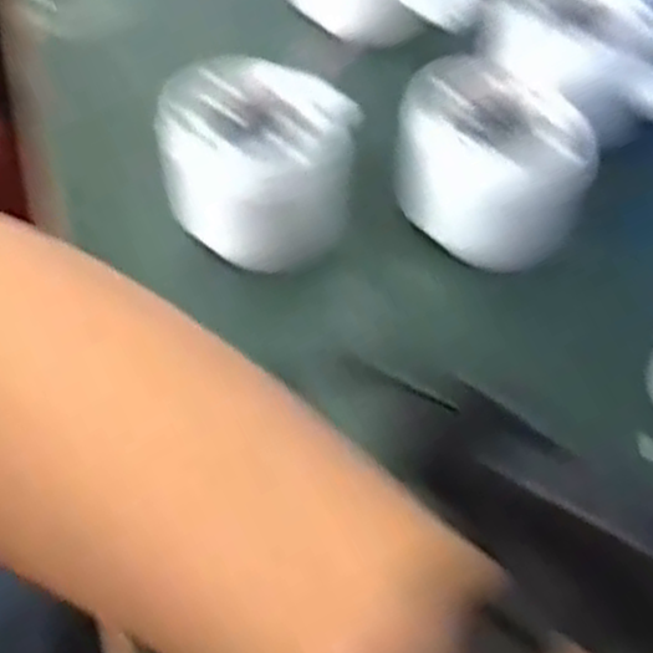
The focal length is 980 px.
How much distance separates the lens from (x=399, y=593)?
6.83 inches

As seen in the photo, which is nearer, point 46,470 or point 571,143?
point 46,470

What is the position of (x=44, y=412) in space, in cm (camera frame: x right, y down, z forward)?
(-5.6, 1.7, 19.4)

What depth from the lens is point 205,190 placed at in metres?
0.353

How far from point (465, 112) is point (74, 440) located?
22.3 cm

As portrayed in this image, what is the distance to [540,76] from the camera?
0.399 m

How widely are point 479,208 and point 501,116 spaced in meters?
0.036

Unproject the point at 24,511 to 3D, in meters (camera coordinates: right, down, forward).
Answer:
(-0.061, 0.037, 0.197)

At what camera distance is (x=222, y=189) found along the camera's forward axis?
1.144 feet

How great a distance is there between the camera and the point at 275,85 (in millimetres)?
378

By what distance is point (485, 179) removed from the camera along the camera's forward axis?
36.3 cm

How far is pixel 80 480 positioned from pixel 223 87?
0.210m

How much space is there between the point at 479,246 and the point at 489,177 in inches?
1.26

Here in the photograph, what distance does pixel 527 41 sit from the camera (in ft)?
1.334

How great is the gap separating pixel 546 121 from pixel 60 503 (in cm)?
24.2

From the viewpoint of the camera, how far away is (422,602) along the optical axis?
17.3 centimetres

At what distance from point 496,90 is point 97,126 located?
0.191m

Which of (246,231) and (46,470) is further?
(246,231)

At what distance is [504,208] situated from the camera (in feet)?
1.198

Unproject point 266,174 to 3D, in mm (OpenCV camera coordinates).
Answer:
(-21, -54, 344)
